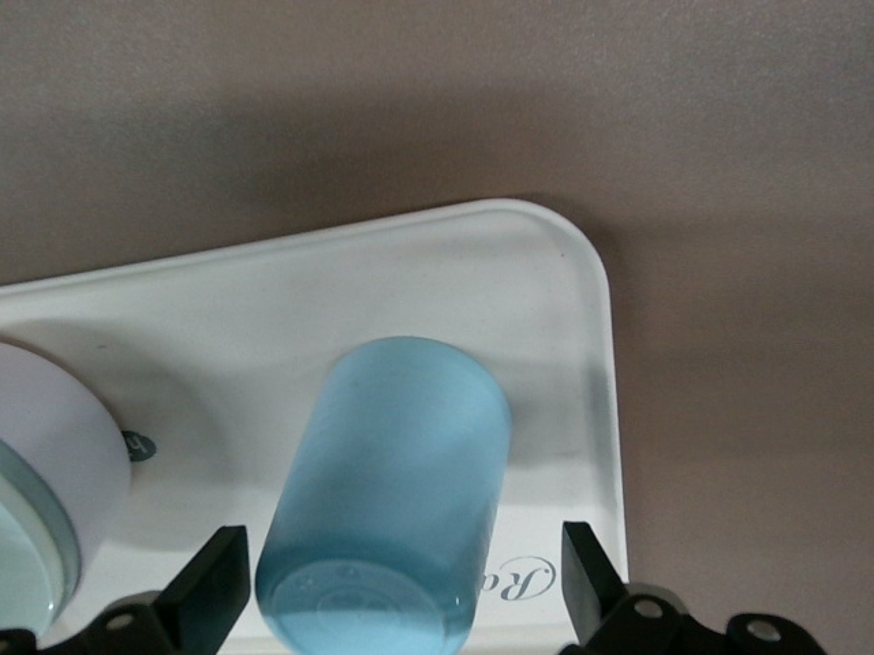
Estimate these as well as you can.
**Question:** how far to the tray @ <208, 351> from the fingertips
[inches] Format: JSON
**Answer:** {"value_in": 4.0}

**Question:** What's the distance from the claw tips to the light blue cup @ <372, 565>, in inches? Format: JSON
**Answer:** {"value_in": 1.9}

